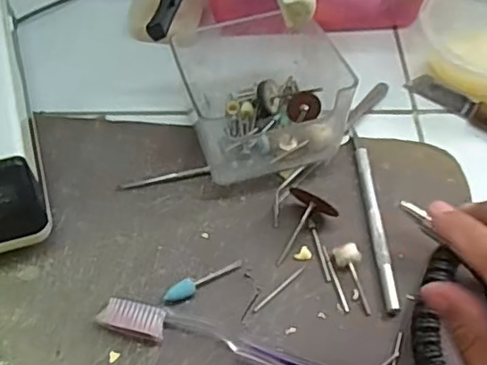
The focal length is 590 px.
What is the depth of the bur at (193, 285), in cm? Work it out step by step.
Edge pixels: (166, 305), (238, 261)
Real size ≈ 5.0 cm
Apparent size = √((238 − 166)² + (305 − 261)²) = 84 px
Distance from the camera = focal length × real size / apparent size = 590 × 5.0 / 84 = 35.1 cm
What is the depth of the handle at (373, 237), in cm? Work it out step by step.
Edge pixels: (356, 138), (395, 316)
Real size ≈ 11.4 cm
Apparent size = √((395 − 356)² + (316 − 138)²) = 182 px
Distance from the camera = focal length × real size / apparent size = 590 × 11.4 / 182 = 37.0 cm
